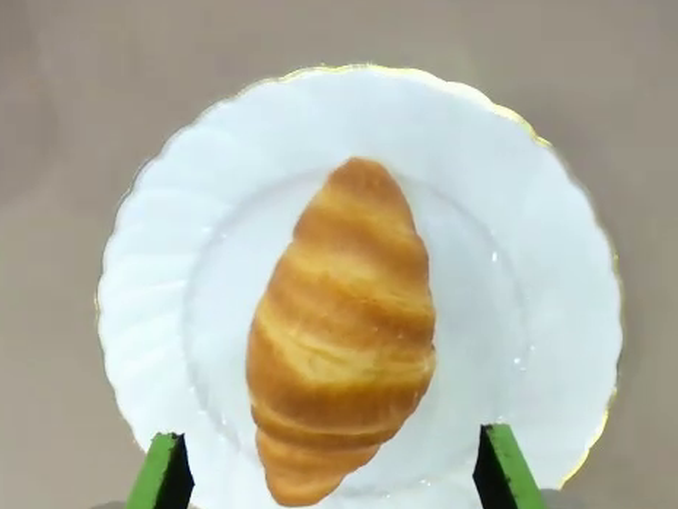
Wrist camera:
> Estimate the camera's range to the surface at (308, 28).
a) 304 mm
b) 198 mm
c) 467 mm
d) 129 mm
b
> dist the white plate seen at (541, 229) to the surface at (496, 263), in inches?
0.9 in
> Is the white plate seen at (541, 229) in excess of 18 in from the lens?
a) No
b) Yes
a
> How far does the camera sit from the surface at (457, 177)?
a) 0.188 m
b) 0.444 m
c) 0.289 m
a
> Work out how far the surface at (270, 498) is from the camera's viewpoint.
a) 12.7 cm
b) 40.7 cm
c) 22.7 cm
c
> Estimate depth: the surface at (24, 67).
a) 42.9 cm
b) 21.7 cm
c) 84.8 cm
b
